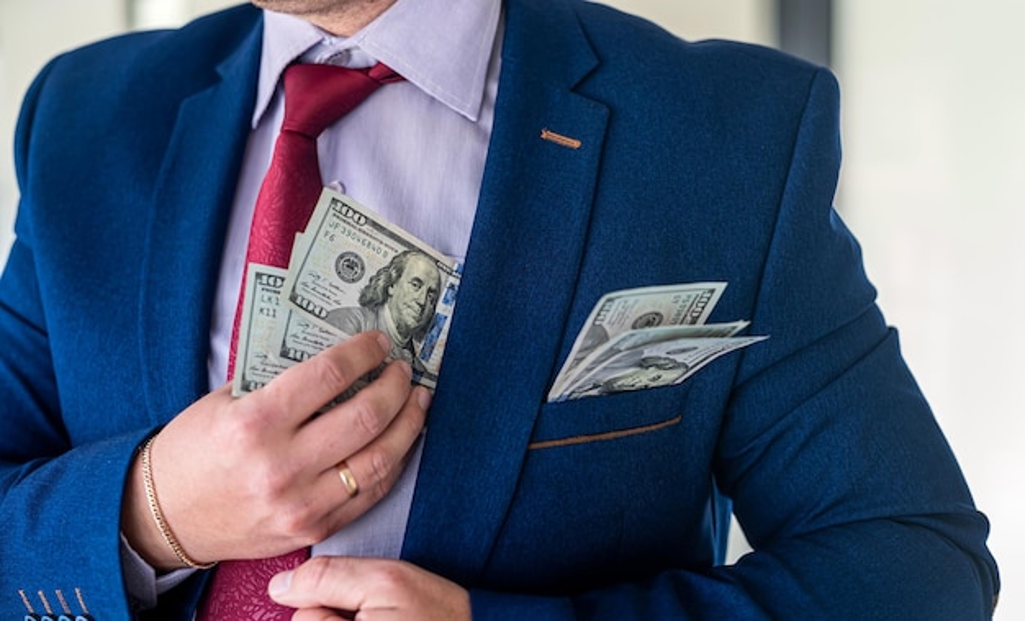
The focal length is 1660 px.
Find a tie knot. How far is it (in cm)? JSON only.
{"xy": [328, 94], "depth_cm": 96.0}
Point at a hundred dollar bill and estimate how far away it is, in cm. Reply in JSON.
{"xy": [647, 364], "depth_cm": 90.2}
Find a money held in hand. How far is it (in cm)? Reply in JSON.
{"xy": [351, 294], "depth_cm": 87.0}
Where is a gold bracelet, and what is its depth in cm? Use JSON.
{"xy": [161, 515], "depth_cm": 88.6}
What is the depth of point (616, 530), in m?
0.955
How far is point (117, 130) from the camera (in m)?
1.008
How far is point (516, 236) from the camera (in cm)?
92.4
